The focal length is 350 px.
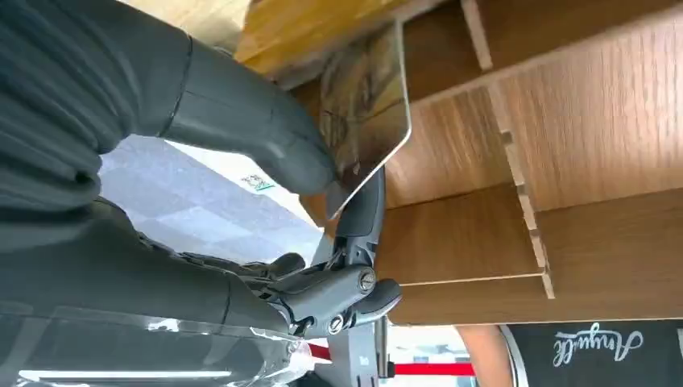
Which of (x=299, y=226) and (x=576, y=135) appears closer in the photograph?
(x=576, y=135)

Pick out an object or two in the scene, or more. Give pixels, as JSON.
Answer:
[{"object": "card", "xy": [363, 114]}]

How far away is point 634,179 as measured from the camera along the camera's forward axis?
196 millimetres

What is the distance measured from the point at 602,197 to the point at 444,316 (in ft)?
0.393

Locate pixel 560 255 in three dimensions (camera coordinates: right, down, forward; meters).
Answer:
(0.131, 0.035, 0.208)

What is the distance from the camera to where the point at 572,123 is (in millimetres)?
181

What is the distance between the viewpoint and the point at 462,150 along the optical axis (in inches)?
8.26

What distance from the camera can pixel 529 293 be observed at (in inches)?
8.11

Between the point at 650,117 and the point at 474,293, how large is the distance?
13.2cm

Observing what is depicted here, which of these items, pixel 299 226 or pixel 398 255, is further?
pixel 299 226

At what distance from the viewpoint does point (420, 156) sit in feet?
0.723

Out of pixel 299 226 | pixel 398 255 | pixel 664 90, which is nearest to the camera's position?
pixel 664 90

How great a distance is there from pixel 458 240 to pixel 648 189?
0.110 m

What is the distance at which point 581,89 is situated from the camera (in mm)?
168

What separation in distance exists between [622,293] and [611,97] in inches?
4.04

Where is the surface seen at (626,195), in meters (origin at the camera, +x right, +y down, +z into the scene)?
(0.168, 0.000, 0.204)

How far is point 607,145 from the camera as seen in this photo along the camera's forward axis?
18.5 centimetres

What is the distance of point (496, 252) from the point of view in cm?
20.2
